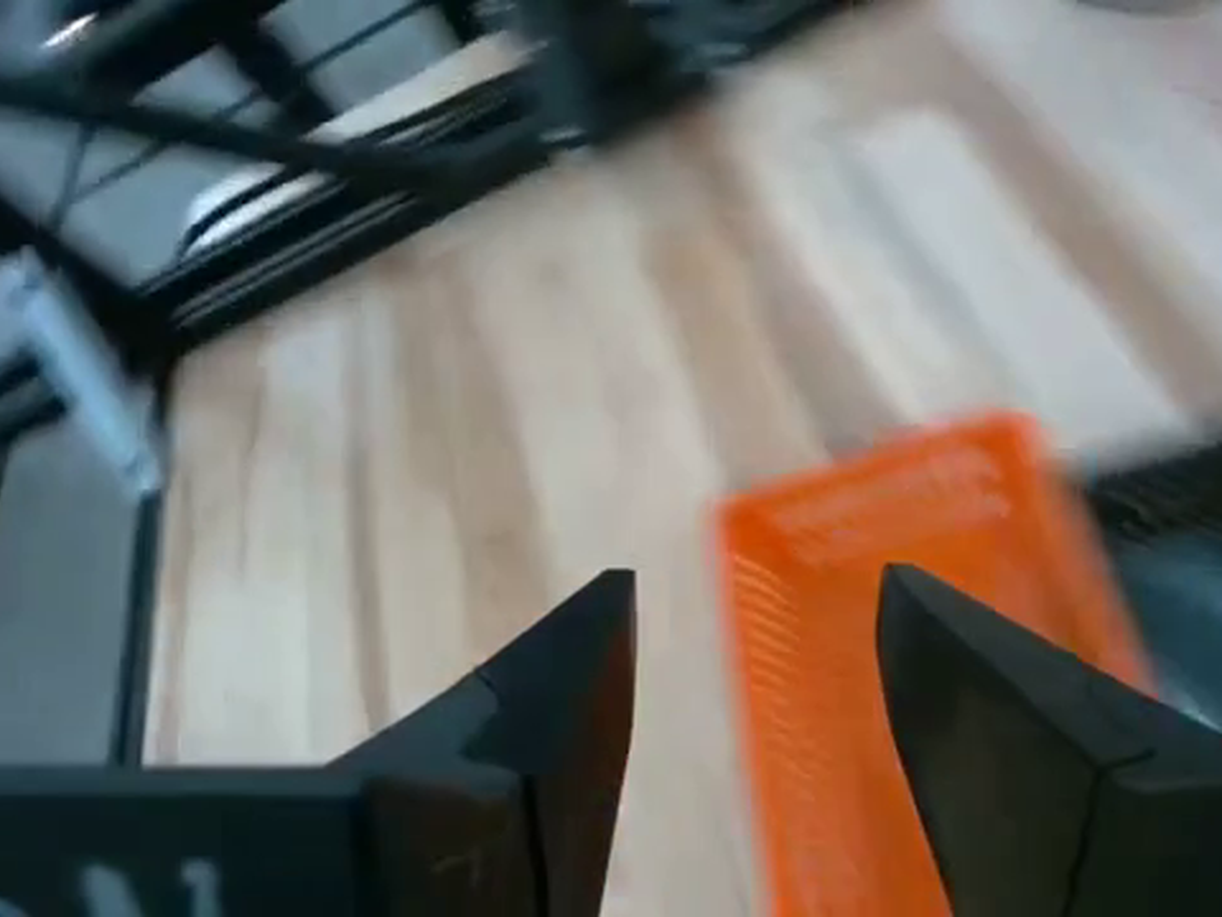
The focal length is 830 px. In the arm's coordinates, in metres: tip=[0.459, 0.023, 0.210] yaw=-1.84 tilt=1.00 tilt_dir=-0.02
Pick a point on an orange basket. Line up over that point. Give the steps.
Orange basket: pixel (833, 648)
Going straight down, the gripper lands at: (939, 853)
Gap right in the image ≈ -0.025 m
Gap up in the image ≈ 0.072 m
Image right, in the arm's axes = (cos(yaw), sin(yaw)) = (cos(-1.84), sin(-1.84)) = (-0.266, -0.964)
Image up, in the arm's axes = (-sin(yaw), cos(yaw)) = (0.964, -0.266)
Move = gap right × image right + gap up × image up = -0.025 × (-0.266, -0.964) + 0.072 × (0.964, -0.266) = (0.076, 0.005) m
Target = tip + move = (0.459, 0.023) + (0.076, 0.005) = (0.535, 0.028) m
Distance to move = √(0.076² + 0.005²) = 0.076 m
Lined up before moving (within 0.02 m)? 0.076 ≥ 0.02, so no
